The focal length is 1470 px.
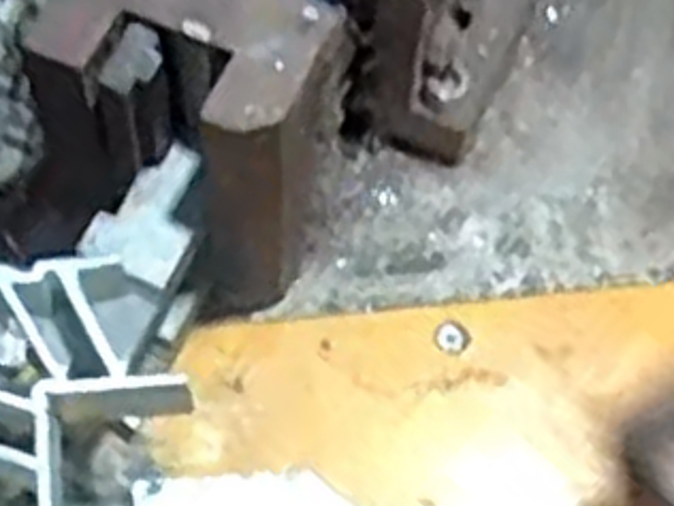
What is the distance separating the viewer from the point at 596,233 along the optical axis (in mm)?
538

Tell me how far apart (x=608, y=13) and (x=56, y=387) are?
0.282 metres

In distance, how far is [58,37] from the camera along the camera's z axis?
1.377ft

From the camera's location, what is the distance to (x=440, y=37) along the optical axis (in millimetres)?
508

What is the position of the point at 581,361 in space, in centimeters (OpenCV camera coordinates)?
(8.2, 3.7, 51.2)

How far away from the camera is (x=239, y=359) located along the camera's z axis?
0.505 m

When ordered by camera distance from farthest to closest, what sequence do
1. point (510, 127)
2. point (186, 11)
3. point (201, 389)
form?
1. point (510, 127)
2. point (201, 389)
3. point (186, 11)

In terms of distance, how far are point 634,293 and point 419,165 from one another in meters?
0.089

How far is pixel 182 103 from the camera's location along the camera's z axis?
1.490 feet

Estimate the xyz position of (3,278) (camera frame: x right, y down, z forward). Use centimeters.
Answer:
(-9.8, 0.8, 42.6)

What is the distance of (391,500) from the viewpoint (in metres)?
0.486

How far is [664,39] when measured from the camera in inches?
22.57

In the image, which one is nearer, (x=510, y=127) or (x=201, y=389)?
(x=201, y=389)

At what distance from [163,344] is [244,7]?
0.121 m

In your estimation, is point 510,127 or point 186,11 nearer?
point 186,11

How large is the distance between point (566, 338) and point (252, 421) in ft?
0.367

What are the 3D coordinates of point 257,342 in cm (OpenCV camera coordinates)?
(-2.8, 3.1, 50.8)

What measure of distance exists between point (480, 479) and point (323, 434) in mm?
53

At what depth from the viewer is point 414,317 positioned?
0.515m

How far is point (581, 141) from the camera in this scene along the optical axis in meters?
0.553

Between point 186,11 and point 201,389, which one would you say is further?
point 201,389

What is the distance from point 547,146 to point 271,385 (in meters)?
0.139

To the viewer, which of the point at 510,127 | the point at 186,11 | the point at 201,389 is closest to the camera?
the point at 186,11
